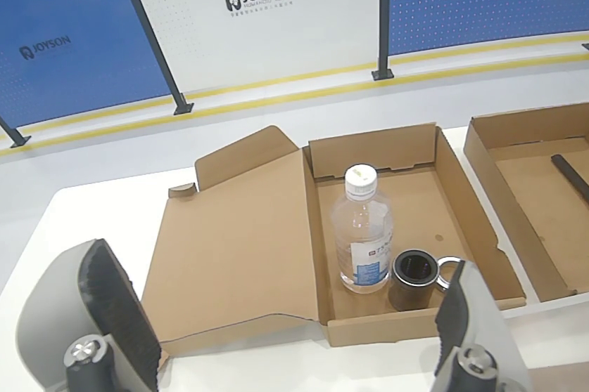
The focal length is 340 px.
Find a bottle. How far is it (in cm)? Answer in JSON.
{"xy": [362, 228], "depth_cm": 34.5}
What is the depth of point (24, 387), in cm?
45.0
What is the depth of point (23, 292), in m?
0.56
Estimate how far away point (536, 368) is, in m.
0.35
